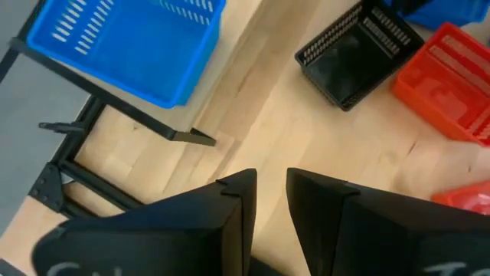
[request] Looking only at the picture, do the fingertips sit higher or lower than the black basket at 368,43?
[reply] lower
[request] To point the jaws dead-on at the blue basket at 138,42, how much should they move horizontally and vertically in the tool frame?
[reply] 0.128 m to the left, then 0.064 m up
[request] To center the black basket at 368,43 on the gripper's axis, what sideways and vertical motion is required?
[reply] 0.189 m to the right, then 0.068 m up
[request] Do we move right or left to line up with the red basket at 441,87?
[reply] right
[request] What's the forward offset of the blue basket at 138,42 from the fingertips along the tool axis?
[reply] roughly 0.190 m
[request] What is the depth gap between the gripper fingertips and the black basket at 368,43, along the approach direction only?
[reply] roughly 0.340 m
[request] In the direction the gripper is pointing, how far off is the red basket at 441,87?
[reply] roughly 0.303 m
